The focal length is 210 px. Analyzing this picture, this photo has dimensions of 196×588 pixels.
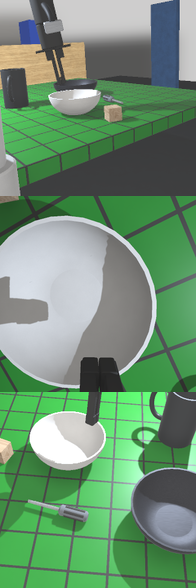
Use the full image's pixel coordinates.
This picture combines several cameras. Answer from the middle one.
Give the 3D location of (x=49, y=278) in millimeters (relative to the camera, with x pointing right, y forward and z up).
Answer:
(-46, 202, 15)

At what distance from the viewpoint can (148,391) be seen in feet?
0.726

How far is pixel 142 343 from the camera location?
161mm

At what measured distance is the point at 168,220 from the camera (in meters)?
0.186

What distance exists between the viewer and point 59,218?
5.76 inches

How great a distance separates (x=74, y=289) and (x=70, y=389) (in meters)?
0.112

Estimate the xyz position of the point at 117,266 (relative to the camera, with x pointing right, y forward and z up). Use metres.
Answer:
(0.017, 0.182, 0.024)

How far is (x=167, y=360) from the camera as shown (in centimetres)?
21.2

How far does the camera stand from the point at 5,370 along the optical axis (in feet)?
0.768

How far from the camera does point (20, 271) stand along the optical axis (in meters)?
0.186

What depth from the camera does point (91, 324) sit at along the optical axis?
207 millimetres

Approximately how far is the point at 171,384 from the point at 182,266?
0.118 meters

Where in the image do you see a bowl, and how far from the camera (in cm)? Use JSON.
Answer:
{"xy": [68, 299], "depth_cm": 20.5}
